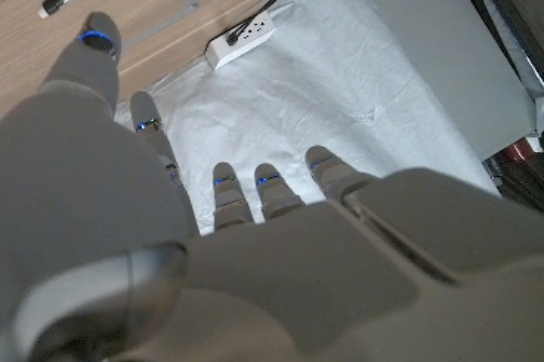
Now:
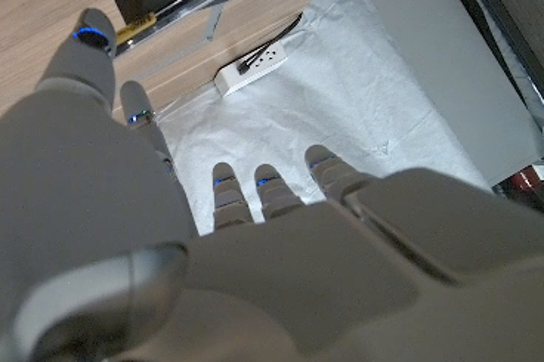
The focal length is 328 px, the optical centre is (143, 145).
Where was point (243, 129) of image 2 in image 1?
[233, 100]
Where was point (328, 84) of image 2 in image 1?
[316, 54]
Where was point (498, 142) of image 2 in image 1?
[492, 115]
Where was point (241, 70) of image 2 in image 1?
[230, 41]
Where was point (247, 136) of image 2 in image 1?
[238, 107]
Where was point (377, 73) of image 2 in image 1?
[363, 41]
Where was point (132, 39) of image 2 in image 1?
out of view
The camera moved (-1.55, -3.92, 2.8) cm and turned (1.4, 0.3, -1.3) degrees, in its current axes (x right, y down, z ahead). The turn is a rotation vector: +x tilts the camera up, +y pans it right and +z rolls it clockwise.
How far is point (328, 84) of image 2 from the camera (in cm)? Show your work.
Match in image 1: (316, 54)
Lens distortion: small, but non-square pixels can throw off triangulation
Depth: about 72.3 cm
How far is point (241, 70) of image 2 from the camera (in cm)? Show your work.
Match in image 1: (230, 41)
Lens distortion: small, but non-square pixels can throw off triangulation
Depth: about 66.8 cm
